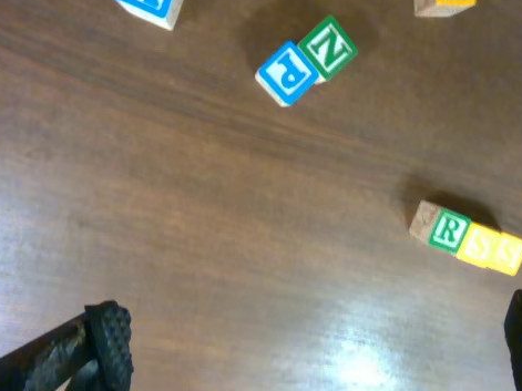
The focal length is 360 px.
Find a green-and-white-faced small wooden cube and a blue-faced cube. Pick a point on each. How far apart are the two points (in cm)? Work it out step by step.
Green-and-white-faced small wooden cube: pixel (329, 48), depth: about 23.5 cm
Blue-faced cube: pixel (287, 75), depth: about 23.4 cm
Offset across the image: about 3.3 cm
Depth offset = 23.5 - 23.4 = 0.1 cm
Total distance = sqrt(offset across the image^2 + depth offset^2) = sqrt(3.3^2 + 0.1^2) = 3.3 cm
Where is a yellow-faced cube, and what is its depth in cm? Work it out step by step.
Location: (479, 245)
Edge pixels: (471, 263), (486, 228)
Size in pixels = sqrt((486 - 471)^2 + (263 - 228)^2) = 38 px
Real size: about 3.0 cm
Distance = focal length * real size / size in pixels = 360 * 3.0 / 38 = 28.4 cm
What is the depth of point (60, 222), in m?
0.251
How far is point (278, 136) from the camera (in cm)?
27.1
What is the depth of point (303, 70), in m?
0.235
